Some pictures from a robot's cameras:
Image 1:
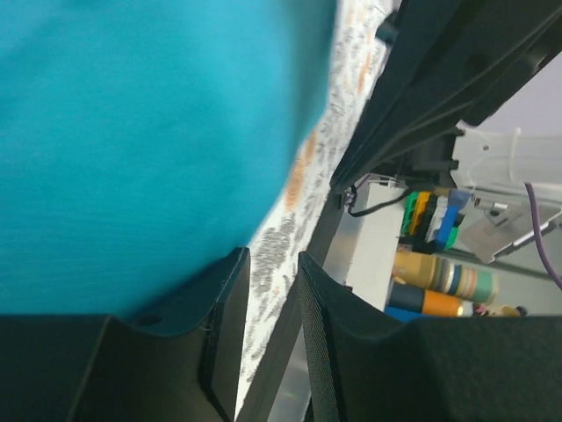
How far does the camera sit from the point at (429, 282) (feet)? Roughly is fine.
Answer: 10 ft
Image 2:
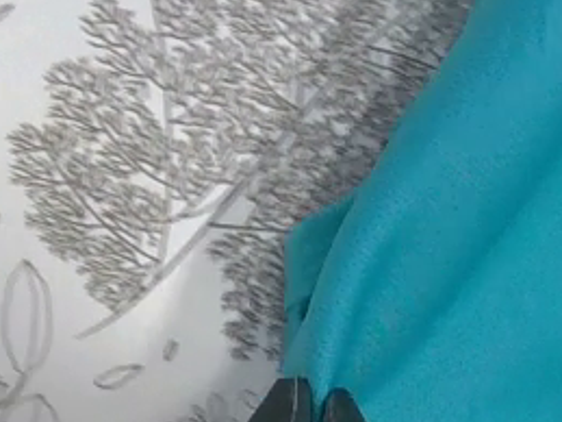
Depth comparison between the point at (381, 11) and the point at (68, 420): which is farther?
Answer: the point at (381, 11)
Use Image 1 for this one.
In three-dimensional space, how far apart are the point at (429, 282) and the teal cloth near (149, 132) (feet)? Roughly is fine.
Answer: 11 ft
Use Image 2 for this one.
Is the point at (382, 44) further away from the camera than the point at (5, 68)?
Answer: yep
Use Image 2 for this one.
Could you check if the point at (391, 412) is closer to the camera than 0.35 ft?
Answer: nope
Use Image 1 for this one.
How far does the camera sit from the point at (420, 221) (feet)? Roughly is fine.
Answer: 11 ft
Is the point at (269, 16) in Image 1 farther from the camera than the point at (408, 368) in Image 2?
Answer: nope
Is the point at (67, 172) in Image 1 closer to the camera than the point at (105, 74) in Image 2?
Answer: yep
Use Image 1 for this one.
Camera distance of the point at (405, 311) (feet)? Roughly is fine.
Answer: 10 ft
